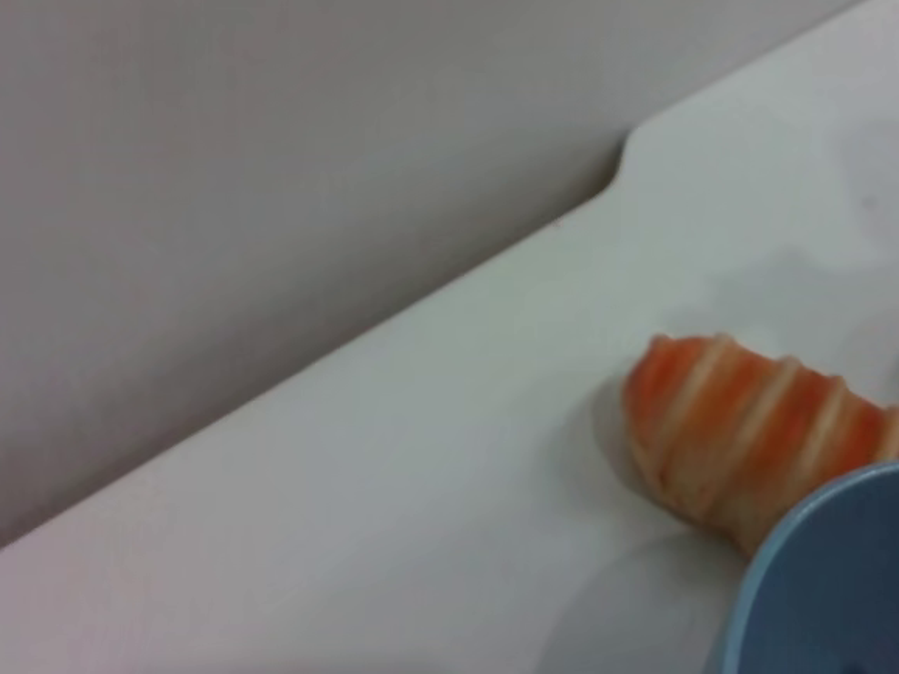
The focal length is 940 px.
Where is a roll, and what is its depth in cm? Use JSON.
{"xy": [752, 426], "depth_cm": 27.5}
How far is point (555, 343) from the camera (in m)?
0.337
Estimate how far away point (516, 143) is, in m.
0.374
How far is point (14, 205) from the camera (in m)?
0.236
